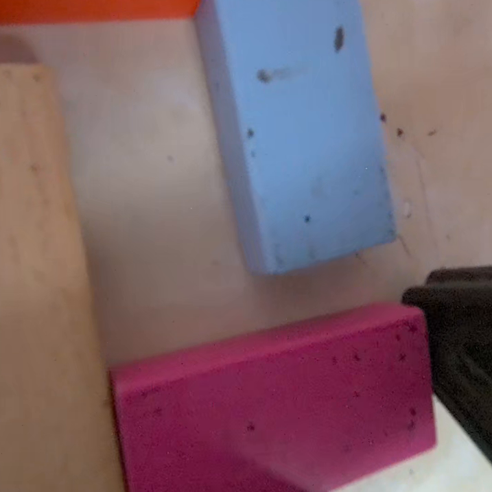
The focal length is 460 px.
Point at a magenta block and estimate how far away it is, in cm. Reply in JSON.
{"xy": [270, 424], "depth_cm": 8.1}
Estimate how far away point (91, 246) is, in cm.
8.2
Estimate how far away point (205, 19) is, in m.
0.082
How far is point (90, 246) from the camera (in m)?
0.082
